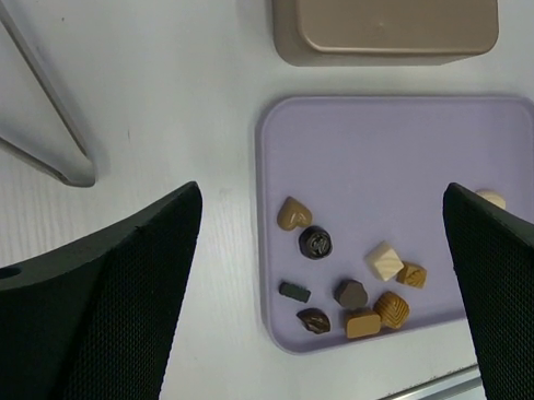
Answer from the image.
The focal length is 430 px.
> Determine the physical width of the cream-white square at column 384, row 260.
It measures about 2.8 cm.
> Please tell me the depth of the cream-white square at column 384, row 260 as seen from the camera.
Around 38.5 cm.
